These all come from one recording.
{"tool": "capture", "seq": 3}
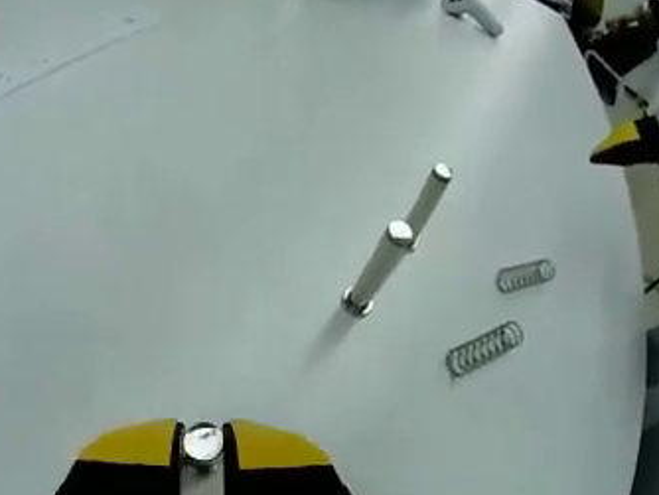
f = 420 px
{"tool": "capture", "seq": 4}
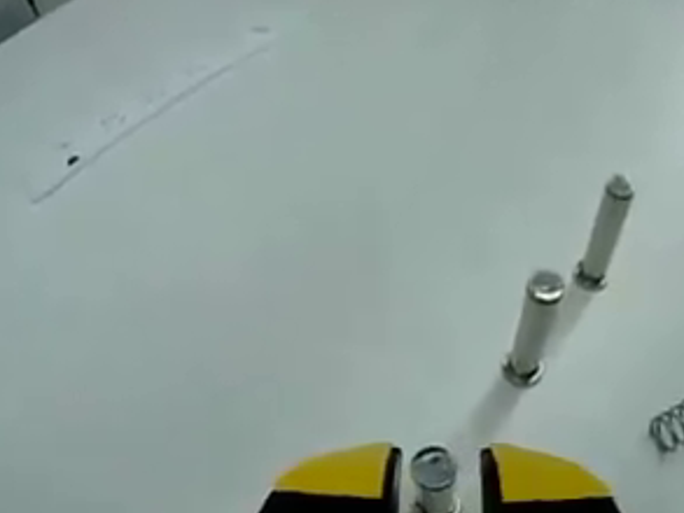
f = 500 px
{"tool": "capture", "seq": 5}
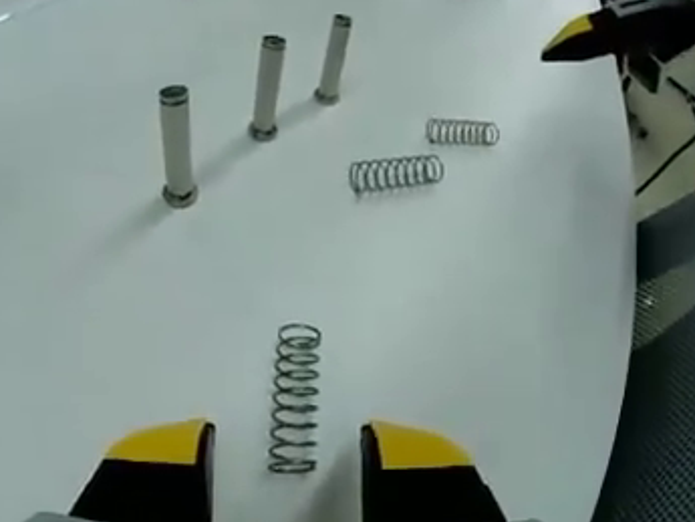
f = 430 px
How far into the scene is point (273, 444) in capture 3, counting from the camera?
9.0 centimeters.
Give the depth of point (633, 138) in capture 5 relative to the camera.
234.0 centimeters or so.
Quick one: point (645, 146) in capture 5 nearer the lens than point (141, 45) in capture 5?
No
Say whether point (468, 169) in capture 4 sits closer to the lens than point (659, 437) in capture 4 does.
No
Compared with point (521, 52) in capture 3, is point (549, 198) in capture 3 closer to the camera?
Yes
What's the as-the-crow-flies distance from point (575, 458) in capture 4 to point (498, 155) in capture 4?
Just about 17.9 centimeters.
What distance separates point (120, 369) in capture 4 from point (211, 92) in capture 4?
Around 24.2 centimeters, point to point.
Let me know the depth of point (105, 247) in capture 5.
Looks like 16.2 centimeters.
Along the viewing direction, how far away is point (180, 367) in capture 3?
Close to 17.3 centimeters.
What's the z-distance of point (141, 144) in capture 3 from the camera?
Estimated at 25.7 centimeters.
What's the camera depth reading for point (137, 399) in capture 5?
About 13.0 centimeters from the camera.
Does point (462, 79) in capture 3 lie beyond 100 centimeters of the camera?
No
